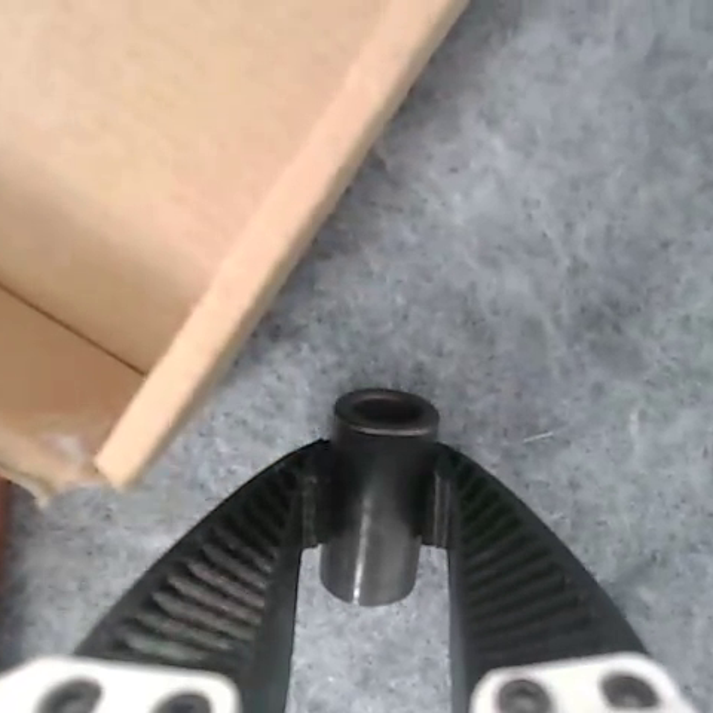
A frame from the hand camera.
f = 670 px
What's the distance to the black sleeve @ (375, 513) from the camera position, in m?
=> 0.111
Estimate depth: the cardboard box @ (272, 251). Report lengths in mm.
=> 84
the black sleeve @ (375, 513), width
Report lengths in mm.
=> 20
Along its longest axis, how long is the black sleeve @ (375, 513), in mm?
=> 37
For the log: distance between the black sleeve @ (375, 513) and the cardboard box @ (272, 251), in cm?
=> 4.9
